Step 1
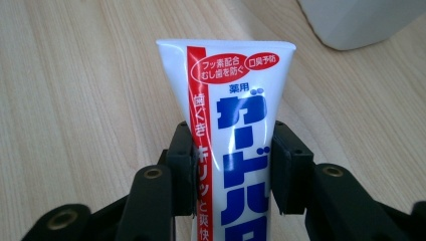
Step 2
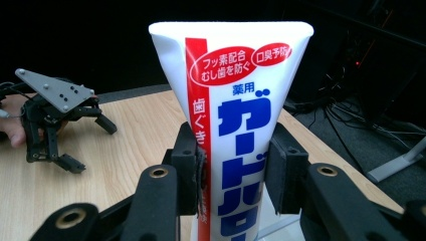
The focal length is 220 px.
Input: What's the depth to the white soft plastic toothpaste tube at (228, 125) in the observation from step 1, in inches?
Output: roughly 3.0 in
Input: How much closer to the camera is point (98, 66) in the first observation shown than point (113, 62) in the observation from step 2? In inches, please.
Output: 25.7 in
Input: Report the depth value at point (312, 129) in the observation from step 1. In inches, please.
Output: roughly 6.0 in
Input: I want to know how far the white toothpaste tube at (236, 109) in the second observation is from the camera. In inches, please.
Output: roughly 3.0 in
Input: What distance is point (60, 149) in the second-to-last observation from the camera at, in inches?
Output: roughly 5.6 in
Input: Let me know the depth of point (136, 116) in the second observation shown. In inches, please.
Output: roughly 18.4 in
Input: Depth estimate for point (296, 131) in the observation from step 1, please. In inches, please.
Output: roughly 6.0 in
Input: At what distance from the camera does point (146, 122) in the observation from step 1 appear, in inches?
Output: roughly 5.9 in
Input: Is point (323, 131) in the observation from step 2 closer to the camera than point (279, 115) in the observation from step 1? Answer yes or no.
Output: no
